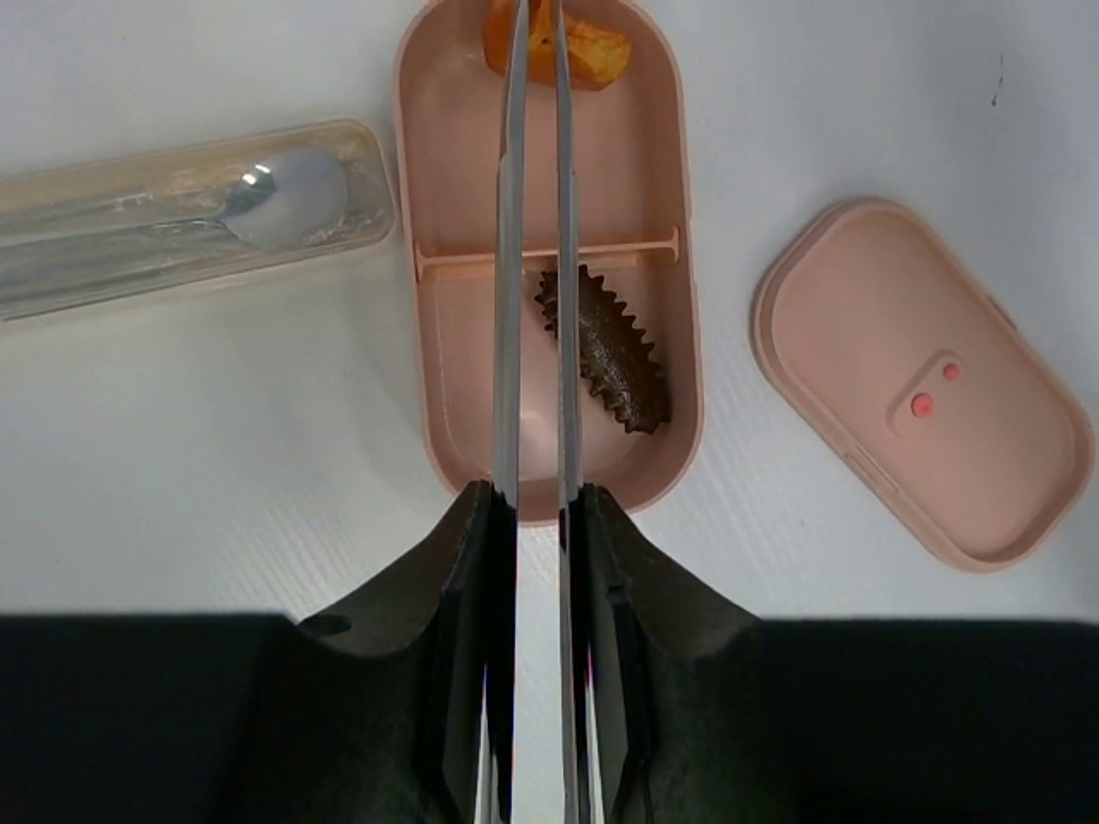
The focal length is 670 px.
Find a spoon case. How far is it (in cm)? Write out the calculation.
Pixel: (157, 213)
Edges: (174, 150), (200, 279)
Size in pixels = sqrt((200 - 174)^2 + (279 - 150)^2) = 132 px
Physical size: about 4.8 cm
Distance = focal length * physical size / size in pixels = 670 * 4.8 / 132 = 24.4 cm
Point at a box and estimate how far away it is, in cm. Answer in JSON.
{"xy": [461, 361], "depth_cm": 26.6}
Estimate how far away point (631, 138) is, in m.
0.269
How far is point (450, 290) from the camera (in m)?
0.264
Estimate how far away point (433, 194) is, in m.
0.260
